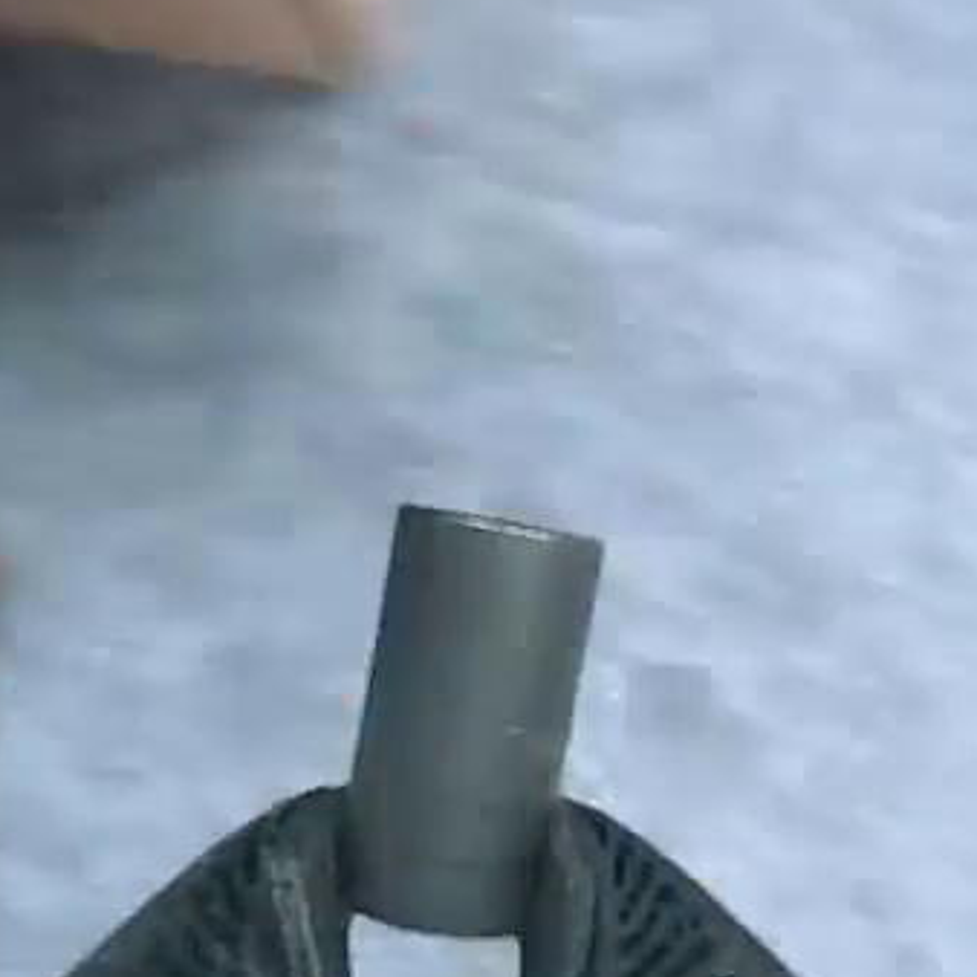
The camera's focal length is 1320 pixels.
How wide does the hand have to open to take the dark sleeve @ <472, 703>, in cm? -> about 1.8 centimeters
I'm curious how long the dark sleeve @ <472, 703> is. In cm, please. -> about 3.6 centimeters
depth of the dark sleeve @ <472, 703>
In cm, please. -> about 11.4 centimeters
